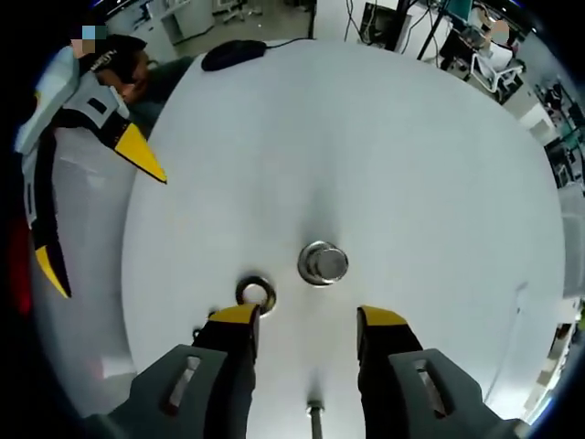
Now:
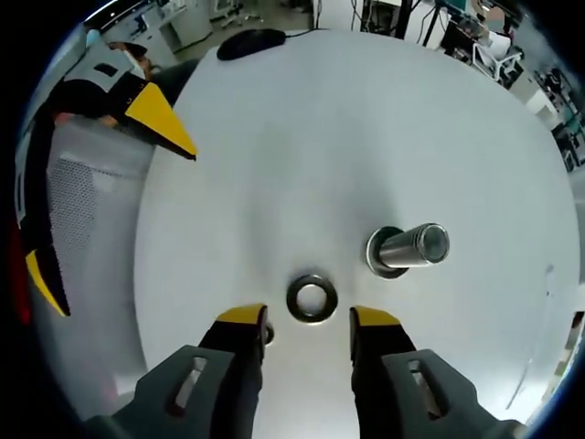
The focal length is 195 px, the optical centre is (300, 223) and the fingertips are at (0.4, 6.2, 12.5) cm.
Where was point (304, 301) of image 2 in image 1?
[250, 298]
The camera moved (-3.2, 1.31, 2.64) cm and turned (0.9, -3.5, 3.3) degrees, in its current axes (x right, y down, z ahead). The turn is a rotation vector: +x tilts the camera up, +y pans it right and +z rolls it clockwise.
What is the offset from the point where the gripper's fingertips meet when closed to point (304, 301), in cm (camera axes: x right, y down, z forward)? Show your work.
Same point in image 1: (250, 298)
Lens distortion: too large to triangulate
Depth by eye ~ 12.6 cm
Right of the camera ~ 0.3 cm
Down from the camera ~ 5.4 cm
From the fingertips = (right, down, depth) - fingertips = (0.3, 5.4, 12.6) - (0.4, 6.2, 12.5) = (-0.1, -0.8, 0.1) cm
Would the fingertips close on that exact spot? yes
